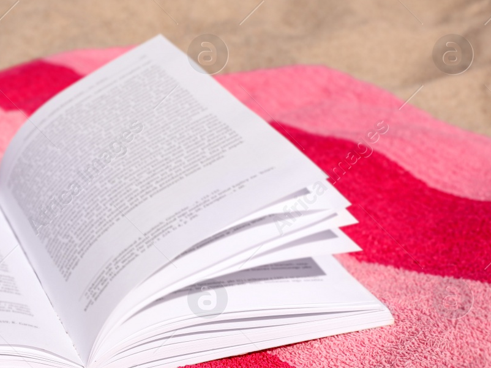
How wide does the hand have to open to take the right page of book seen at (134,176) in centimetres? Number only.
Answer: 11.7
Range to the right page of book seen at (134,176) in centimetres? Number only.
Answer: 47.9
